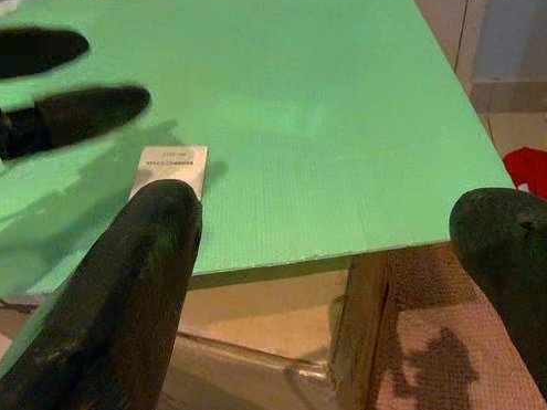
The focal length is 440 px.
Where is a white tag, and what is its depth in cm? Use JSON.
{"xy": [182, 163], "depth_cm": 33.7}
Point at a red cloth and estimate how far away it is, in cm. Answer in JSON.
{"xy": [540, 168], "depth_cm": 88.6}
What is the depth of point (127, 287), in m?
0.063
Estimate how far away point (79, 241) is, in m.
0.301
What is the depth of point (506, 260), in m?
0.082
